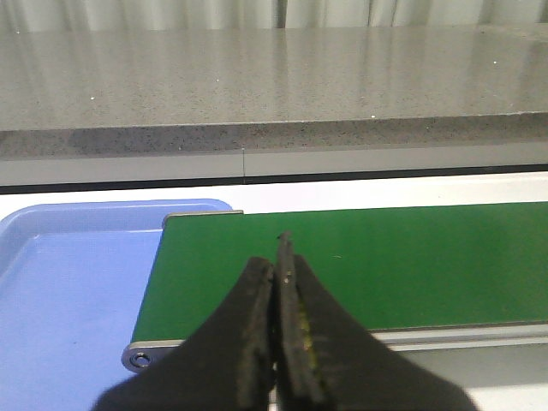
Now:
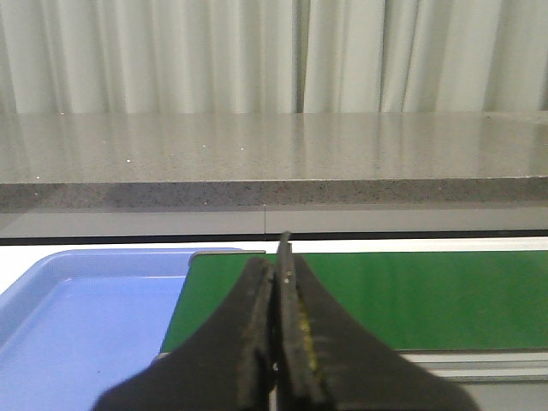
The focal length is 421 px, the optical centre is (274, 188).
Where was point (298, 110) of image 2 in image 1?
[279, 25]
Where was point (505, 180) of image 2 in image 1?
[496, 117]
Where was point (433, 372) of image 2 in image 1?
[409, 345]
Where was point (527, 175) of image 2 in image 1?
[519, 111]
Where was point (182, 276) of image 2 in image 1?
[156, 232]
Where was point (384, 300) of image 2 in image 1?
[364, 268]
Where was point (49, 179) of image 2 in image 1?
[4, 124]
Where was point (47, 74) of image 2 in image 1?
out of view
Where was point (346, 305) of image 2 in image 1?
[324, 274]
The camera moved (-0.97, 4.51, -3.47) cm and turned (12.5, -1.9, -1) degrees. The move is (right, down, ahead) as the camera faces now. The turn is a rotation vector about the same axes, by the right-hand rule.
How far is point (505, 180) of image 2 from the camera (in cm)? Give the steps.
Match in image 1: (496, 117)
Lens distortion: small
Corrected for the turn = (496, 117) rotated by (-12.5, 1.9, 1) degrees = (512, 213)
Shift in y = 213 - 180 = 33 px
Pixels from centre = 213 - 188 = 25 px
Depth = (focal length · move down - pixels from centre · move ahead) / shift = (421 · 4.51 - 25 · (-3.47)) / 33 = (1898.71 - (-86.75)) / 33 = 1985.46 / 33 = 60.2 cm
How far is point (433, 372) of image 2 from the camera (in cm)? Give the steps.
Match in image 1: (409, 345)
Lens distortion: small
Corrected for the turn = (409, 345) rotated by (-12.5, 1.9, 1) degrees = (438, 467)
Shift in y = 467 - 372 = 95 px
Pixels from centre = 467 - 188 = 279 px
Depth = (focal length · move down - pixels from centre · move ahead) / shift = (421 · 4.51 - 279 · (-3.47)) / 95 = (1898.71 - (-968.13)) / 95 = 2866.84 / 95 = 30.2 cm
